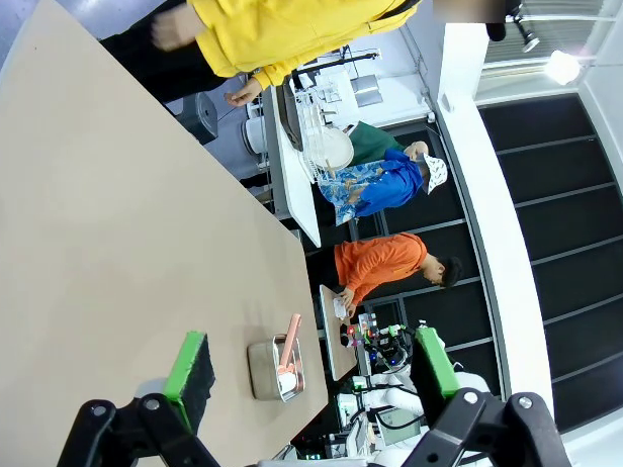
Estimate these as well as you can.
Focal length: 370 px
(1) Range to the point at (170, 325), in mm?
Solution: Roughly 431 mm.
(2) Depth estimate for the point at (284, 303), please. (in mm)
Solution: I'd say 965 mm.
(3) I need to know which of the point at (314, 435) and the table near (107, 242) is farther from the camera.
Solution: My answer is the point at (314, 435).
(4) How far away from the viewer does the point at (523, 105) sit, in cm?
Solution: Its depth is about 374 cm.
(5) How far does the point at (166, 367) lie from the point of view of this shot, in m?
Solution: Looks like 0.40 m.
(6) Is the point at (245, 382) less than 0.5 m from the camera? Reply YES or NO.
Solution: NO
